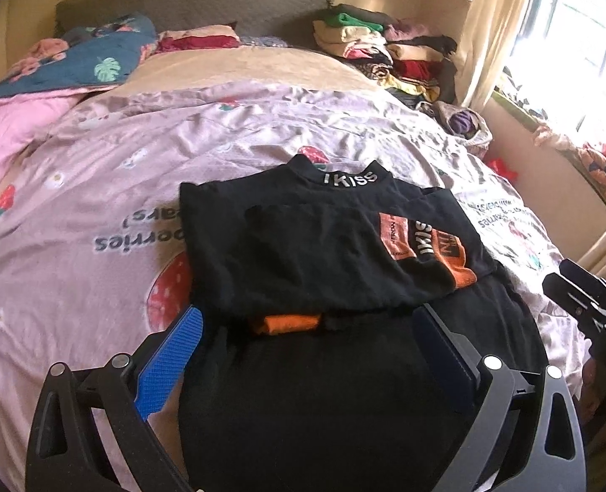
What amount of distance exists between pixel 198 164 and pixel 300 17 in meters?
1.835

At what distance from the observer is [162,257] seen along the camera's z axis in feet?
0.755

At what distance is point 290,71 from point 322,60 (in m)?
0.430

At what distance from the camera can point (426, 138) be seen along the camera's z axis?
1.977 ft

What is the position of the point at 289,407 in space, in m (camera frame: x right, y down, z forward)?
(-0.010, 0.114, 0.156)

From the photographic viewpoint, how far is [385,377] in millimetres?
183

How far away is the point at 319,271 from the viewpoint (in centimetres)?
23.0

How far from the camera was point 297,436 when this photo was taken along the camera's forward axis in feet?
0.472

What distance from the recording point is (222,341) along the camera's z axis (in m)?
0.180

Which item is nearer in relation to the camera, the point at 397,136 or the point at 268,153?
the point at 268,153

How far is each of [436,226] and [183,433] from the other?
0.366 metres

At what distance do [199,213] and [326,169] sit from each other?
213 mm

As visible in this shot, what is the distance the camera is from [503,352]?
210 mm

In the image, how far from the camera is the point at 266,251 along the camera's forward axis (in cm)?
23.5

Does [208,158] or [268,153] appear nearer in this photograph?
[208,158]

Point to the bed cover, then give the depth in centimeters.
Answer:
(96, 188), 25.3 centimeters

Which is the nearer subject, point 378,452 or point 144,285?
point 378,452

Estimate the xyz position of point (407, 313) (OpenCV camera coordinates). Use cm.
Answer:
(10.1, 6.6, 23.2)
